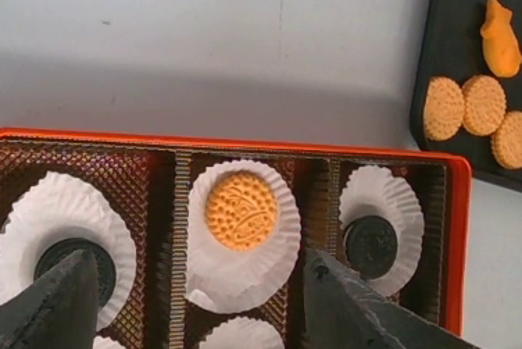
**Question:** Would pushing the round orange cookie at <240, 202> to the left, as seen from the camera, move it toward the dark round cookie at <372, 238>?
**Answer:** No

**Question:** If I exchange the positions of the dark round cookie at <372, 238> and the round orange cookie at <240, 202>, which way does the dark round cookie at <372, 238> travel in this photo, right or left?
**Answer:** Left

